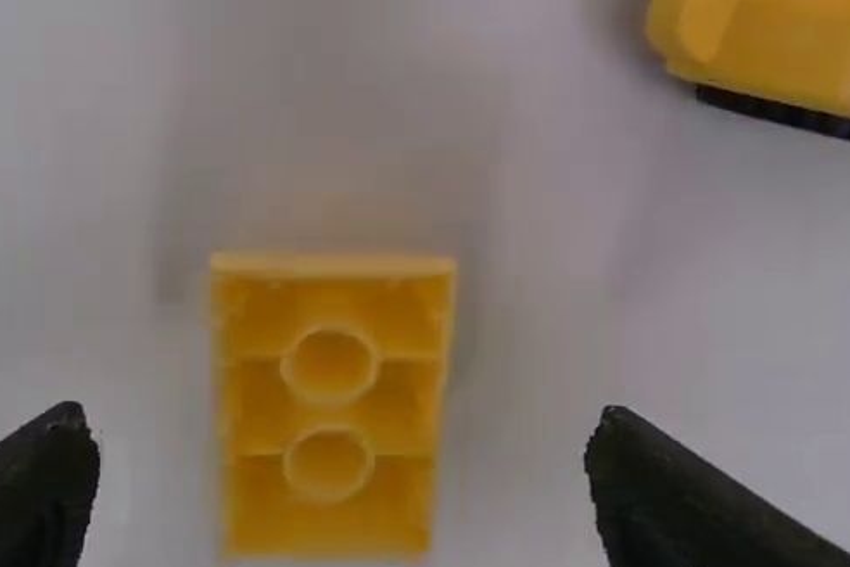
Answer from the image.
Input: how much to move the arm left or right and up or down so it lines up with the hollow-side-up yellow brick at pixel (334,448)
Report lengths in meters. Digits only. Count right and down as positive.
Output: (-0.001, 0.002)
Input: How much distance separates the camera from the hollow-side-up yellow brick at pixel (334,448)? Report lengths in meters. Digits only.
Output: 0.096
